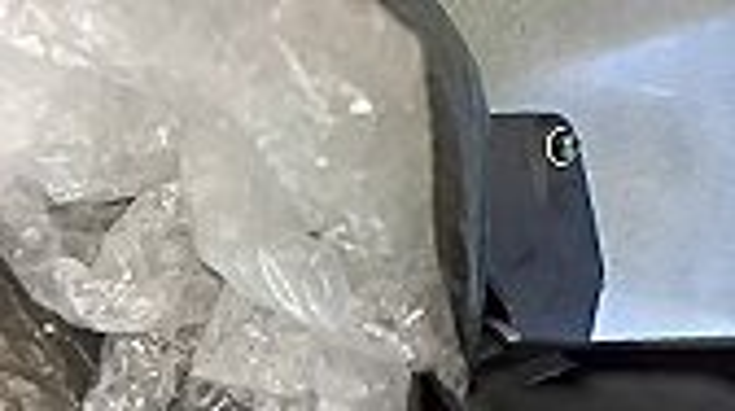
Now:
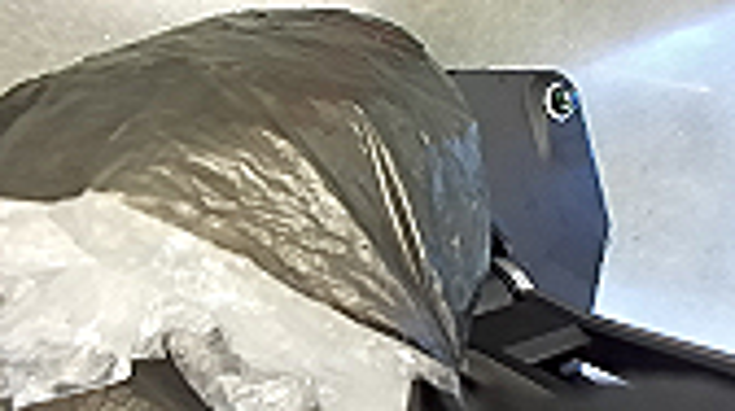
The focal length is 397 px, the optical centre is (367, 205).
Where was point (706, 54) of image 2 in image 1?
[687, 78]
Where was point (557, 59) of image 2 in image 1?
[548, 82]
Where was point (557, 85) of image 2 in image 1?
[557, 130]
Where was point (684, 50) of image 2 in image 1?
[668, 74]
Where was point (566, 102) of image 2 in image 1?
[566, 149]
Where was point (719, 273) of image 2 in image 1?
[690, 292]
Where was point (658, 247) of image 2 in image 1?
[636, 268]
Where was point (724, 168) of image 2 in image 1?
[698, 190]
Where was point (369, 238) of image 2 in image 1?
out of view
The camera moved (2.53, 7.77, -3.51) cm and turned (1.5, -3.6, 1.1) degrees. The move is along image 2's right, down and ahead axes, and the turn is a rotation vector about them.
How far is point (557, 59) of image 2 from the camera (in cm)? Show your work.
Same point in image 1: (548, 82)
Lens distortion: small
Without the rotation = (548, 82) rotated by (-1.5, 3.6, -1.1) degrees = (575, 86)
Parallax in y = 86 - 59 = 27 px
Pixels from centre = 86 - 205 = -119 px
Depth = (focal length × move down - pixels from centre × move ahead) / parallax = (397 × 7.77 - (-119) × (-3.51)) / 27 = (3084.69 - 417.69) / 27 = 2667 / 27 = 98.8 cm
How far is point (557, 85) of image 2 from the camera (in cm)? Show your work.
Same point in image 1: (557, 130)
Lens distortion: small
Without the rotation = (557, 130) rotated by (-1.5, 3.6, -1.1) degrees = (586, 134)
Parallax in y = 134 - 85 = 49 px
Pixels from centre = 134 - 205 = -71 px
Depth = (focal length × move down - pixels from centre × move ahead) / parallax = (397 × 7.77 - (-71) × (-3.51)) / 49 = (3084.69 - 249.21) / 49 = 2835.48 / 49 = 57.9 cm
